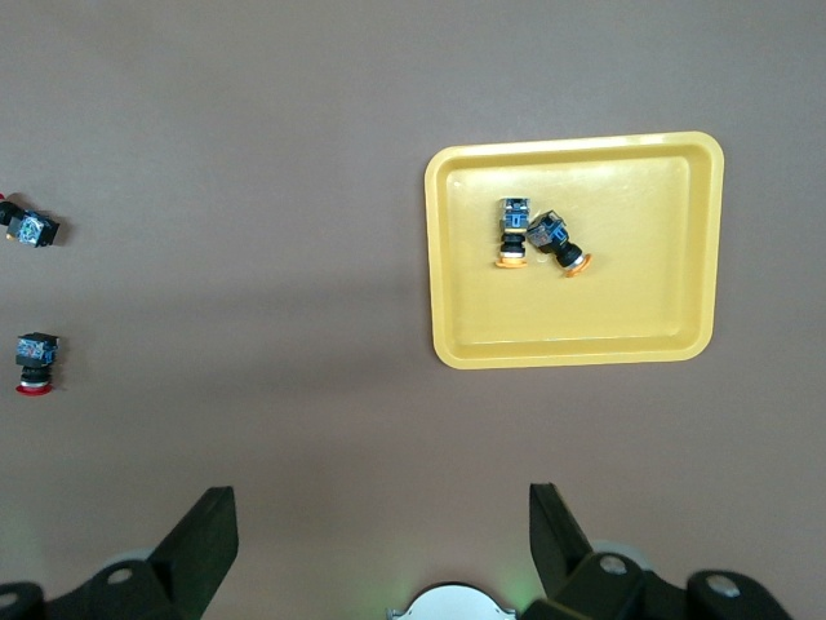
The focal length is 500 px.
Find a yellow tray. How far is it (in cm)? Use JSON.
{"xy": [620, 310], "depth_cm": 61.7}
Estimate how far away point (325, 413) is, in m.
0.67
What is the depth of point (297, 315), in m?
0.64
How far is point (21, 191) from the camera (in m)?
0.63
